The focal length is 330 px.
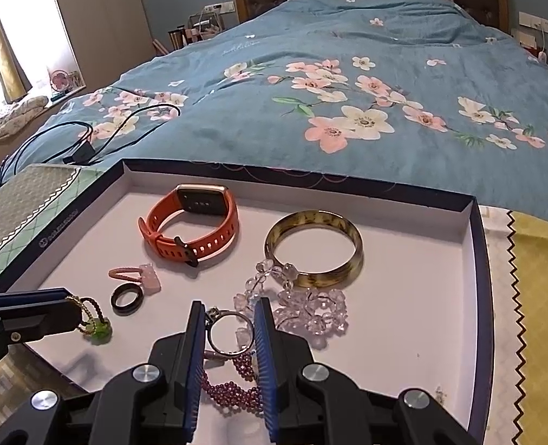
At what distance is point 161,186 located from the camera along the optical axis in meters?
0.28

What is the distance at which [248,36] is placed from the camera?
1281mm

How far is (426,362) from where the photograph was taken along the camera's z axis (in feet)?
0.48

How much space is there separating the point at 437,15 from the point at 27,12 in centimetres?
268.2

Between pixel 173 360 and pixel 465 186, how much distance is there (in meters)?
0.39

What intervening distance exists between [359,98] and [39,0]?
2.48 meters

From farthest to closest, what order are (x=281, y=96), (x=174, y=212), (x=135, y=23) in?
(x=135, y=23) > (x=281, y=96) > (x=174, y=212)

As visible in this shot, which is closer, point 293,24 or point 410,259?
point 410,259

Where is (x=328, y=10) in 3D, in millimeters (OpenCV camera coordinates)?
(327, -1112, 1489)

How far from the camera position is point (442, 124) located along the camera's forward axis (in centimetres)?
51.1

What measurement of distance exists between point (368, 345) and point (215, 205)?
14.5 cm

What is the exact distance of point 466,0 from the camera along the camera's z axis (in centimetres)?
133.3

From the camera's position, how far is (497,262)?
18.5cm

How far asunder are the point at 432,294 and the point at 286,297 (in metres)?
0.09

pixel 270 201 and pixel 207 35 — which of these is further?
pixel 207 35

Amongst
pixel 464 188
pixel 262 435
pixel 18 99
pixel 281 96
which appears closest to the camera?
pixel 262 435

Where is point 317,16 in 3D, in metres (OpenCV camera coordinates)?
(0.256, -1.056, 1.475)

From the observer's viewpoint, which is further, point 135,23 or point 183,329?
point 135,23

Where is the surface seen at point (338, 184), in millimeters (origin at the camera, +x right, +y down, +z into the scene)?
(45, -26, 226)

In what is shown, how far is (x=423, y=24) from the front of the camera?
4.051 feet

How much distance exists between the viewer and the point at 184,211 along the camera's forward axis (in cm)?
25.9

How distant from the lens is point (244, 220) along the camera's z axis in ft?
0.80

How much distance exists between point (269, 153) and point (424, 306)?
1.060 feet
